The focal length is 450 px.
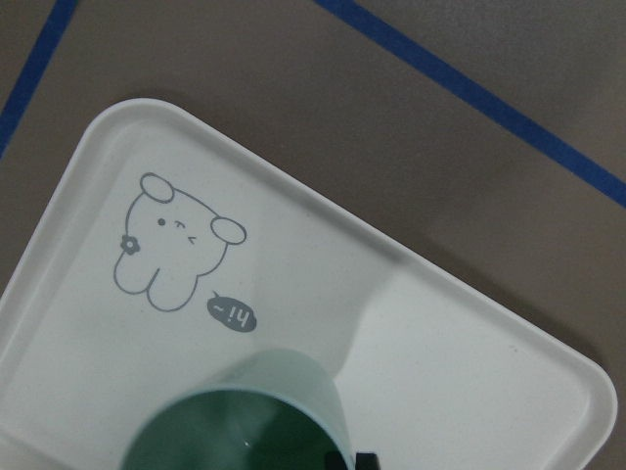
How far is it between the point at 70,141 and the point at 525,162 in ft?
0.750

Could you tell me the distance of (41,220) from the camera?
0.224m

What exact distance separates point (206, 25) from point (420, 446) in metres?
0.248

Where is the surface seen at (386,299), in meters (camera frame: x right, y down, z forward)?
(0.039, 0.035, 0.238)

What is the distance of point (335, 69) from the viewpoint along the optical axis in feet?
0.719

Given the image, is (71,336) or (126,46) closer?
(126,46)

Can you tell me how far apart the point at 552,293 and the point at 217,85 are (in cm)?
20.3

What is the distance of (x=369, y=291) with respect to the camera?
23.7 centimetres

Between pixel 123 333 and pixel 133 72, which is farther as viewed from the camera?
pixel 123 333

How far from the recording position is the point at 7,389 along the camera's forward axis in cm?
24.8

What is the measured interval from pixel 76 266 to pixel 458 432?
0.740 ft

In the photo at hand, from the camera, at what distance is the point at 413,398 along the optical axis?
0.248 meters

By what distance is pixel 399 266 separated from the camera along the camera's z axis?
234mm

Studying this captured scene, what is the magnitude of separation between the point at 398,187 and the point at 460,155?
34 mm

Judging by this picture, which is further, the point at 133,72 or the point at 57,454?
the point at 57,454

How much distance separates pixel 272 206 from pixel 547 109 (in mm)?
144

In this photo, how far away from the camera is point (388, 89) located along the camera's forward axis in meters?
0.221

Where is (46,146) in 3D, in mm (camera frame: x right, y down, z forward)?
(-134, -44, 227)

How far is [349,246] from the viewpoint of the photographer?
232mm

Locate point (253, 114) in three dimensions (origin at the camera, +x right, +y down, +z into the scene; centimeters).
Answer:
(-2.9, -5.9, 22.3)

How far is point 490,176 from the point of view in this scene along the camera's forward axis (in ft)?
0.748
